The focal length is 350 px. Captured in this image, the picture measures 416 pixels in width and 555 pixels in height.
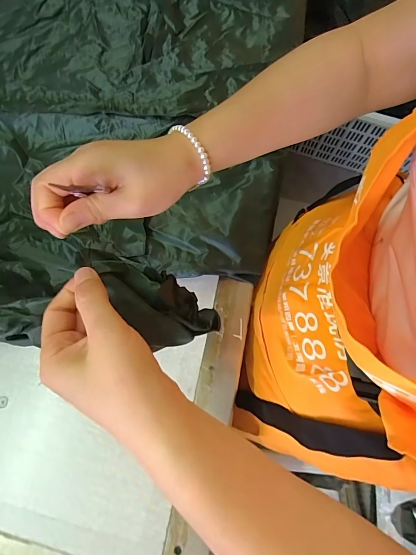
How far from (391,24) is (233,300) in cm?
35.6

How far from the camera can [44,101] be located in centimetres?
54.0

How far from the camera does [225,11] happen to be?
59.8 centimetres

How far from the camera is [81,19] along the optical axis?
59.1 centimetres

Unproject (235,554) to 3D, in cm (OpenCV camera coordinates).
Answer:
(1.3, 13.9, 21.1)

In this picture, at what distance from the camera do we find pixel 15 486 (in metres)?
0.449

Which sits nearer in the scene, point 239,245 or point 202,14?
point 239,245

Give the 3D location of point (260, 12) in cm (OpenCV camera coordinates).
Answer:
(10.3, -51.9, 60.0)

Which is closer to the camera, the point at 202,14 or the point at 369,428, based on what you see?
the point at 369,428

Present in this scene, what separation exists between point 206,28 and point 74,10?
0.276m

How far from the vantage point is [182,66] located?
55.4 cm

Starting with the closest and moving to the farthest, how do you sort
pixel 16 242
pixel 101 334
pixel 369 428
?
pixel 101 334
pixel 369 428
pixel 16 242

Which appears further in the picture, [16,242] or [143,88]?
[143,88]

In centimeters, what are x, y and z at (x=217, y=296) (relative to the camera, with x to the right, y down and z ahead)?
(1.2, 2.1, 49.6)

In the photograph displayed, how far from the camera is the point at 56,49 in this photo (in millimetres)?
574

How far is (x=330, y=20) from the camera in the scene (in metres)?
1.034

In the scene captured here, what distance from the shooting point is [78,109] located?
0.530 meters

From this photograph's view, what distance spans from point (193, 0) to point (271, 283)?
57.6cm

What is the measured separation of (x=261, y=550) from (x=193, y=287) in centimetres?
32.0

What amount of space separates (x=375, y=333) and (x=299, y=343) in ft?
0.315

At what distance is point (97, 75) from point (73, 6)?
20.8cm

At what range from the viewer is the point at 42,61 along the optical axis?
1.867 ft

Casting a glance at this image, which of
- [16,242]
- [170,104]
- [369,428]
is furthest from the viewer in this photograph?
[170,104]
